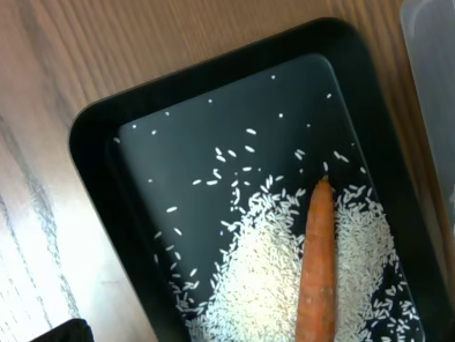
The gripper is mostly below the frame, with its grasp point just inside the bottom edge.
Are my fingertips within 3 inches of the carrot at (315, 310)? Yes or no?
no

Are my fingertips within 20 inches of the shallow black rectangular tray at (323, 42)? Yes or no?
yes

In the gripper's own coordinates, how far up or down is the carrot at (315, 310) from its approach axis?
4.1 inches down

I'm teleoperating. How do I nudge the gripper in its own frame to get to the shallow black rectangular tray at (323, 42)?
1.5 inches right; 2.4 inches up; 7.9 inches forward

